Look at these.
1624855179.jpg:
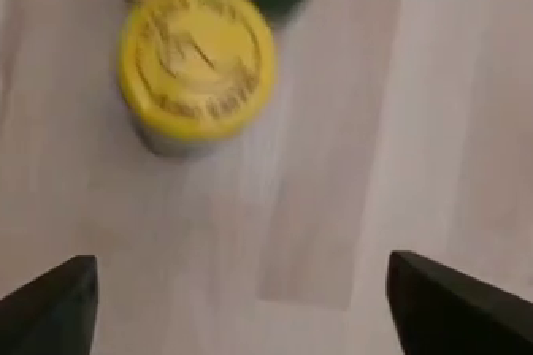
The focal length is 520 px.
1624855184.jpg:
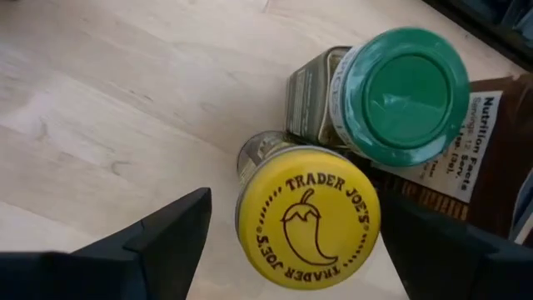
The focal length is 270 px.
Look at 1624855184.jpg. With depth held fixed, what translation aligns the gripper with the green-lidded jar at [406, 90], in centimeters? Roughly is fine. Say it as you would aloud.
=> right three centimetres, then up four centimetres
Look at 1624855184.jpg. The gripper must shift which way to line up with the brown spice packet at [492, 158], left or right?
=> right
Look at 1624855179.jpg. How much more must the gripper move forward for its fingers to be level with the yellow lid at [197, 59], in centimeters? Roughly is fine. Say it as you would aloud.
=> six centimetres
